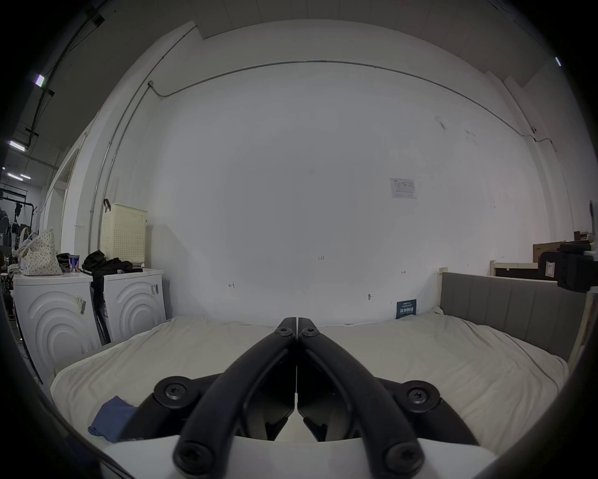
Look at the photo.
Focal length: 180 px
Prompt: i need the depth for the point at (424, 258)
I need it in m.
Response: Roughly 1.059 m from the viewpoint.

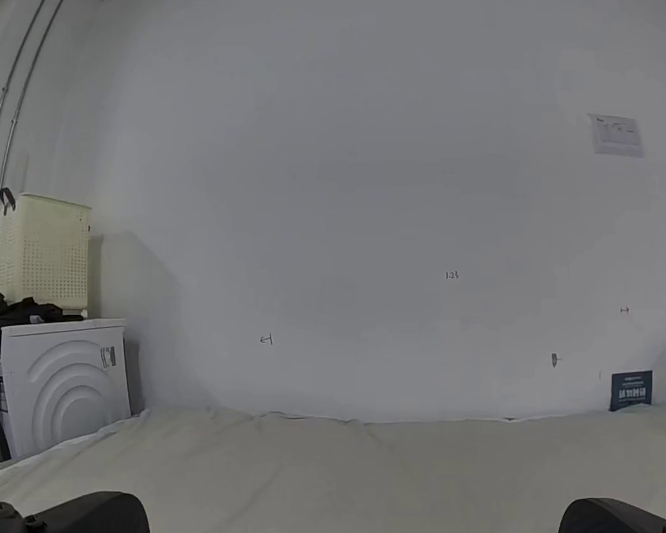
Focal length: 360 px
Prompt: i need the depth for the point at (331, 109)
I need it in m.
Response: Roughly 1.215 m from the viewpoint.

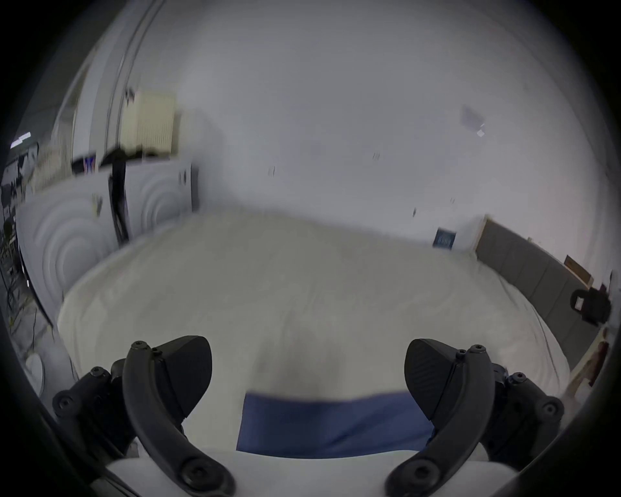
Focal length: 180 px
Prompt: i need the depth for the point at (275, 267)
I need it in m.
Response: Roughly 0.678 m from the viewpoint.

